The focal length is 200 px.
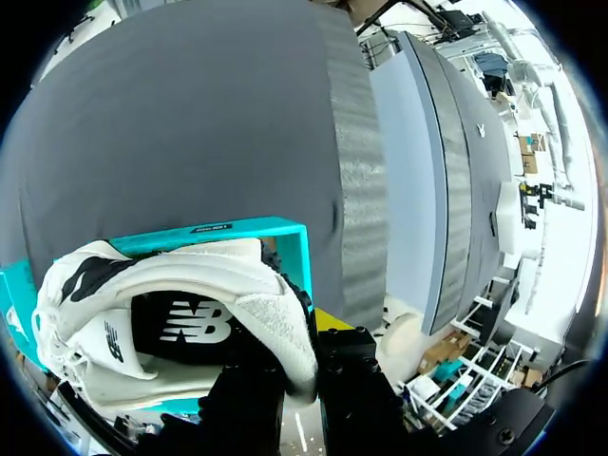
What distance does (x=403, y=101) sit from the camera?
23.29 inches

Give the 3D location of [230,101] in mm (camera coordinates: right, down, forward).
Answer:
(-129, -235, 285)

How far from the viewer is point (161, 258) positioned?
2.99 inches

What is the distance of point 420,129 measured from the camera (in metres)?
0.567

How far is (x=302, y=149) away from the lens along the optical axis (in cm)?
34.4

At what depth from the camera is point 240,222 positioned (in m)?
0.269

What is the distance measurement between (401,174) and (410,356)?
95.25 inches

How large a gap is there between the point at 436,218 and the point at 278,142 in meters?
0.583

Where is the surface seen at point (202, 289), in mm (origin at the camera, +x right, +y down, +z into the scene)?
(-40, 23, 71)

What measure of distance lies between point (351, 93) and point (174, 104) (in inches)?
14.50

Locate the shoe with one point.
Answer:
(191, 313)

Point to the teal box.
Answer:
[237, 226]

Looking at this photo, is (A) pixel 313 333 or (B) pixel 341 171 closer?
(A) pixel 313 333

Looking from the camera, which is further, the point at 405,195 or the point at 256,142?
the point at 405,195

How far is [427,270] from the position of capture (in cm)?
64.8

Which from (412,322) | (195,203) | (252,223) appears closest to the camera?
(252,223)

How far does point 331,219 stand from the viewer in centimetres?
38.2

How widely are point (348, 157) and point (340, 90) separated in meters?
0.160

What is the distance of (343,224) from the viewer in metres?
0.393
